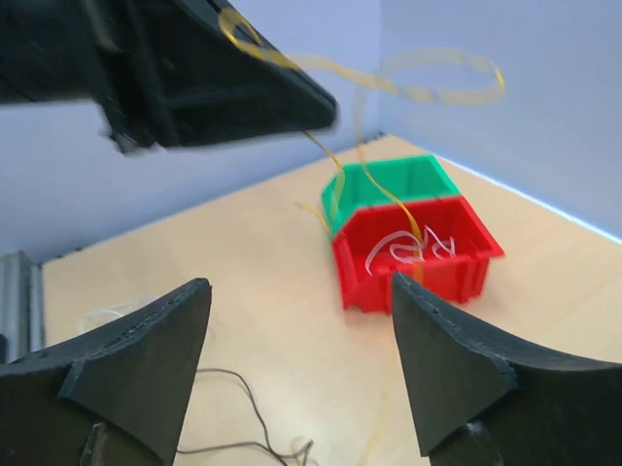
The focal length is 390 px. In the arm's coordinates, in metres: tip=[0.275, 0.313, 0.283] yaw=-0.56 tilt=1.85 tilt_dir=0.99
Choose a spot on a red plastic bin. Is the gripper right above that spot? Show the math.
Red plastic bin: at (457, 277)
Where the gripper would land: below the picture
Error right in the picture ≈ 0.153 m
Error up in the picture ≈ 0.217 m
Picture right, in the arm's axes = (cos(yaw), sin(yaw)) = (cos(-0.56), sin(-0.56)) = (0.847, -0.531)
Picture up, in the arm's axes = (-sin(yaw), cos(yaw)) = (0.531, 0.847)
Move = error right * picture right + error up * picture up = 0.153 * (0.847, -0.531) + 0.217 * (0.531, 0.847) = (0.245, 0.103) m
New position = tip + move = (0.275, 0.313) + (0.245, 0.103) = (0.520, 0.416) m
Length of the move = sqrt(0.245^2 + 0.103^2) = 0.266 m
Lined up (within 0.02 m)? 0.266 >= 0.02, so no
